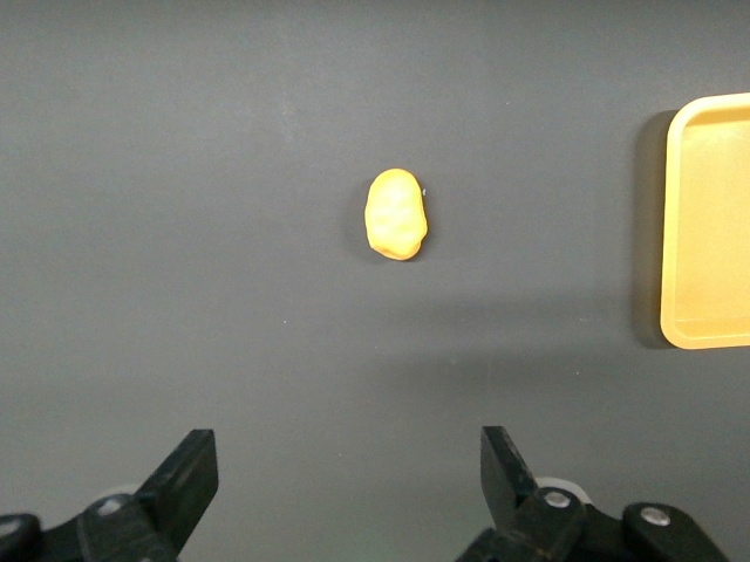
Question: Find a potato. Give the pixel, then the depth in centimeters. Answer "null" if you can't see it.
Answer: 397,214, 45.9 cm

